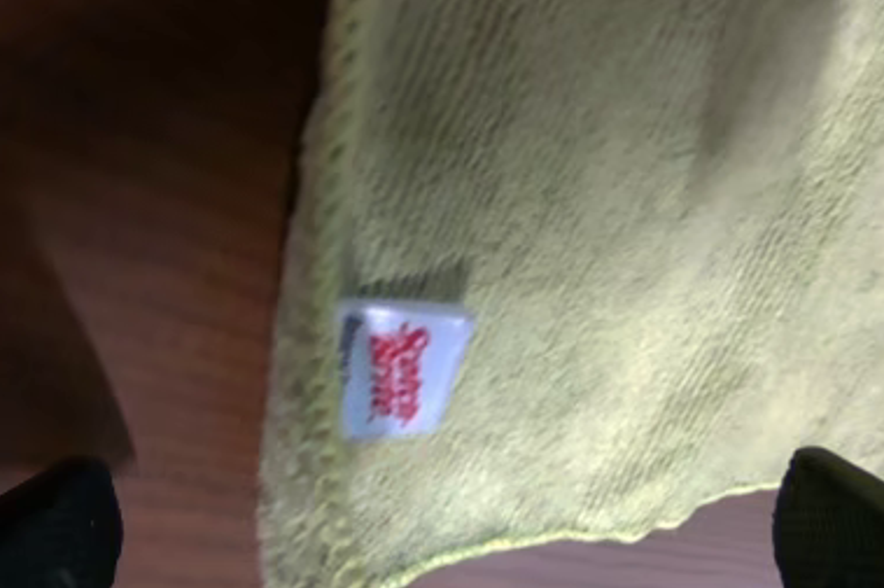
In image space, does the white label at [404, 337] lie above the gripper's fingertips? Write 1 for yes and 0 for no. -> 1.
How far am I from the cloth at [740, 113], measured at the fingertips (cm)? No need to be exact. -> Something like 9 cm.
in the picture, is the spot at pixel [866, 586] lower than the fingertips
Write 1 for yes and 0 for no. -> 1.
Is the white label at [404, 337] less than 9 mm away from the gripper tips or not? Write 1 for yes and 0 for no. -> 0
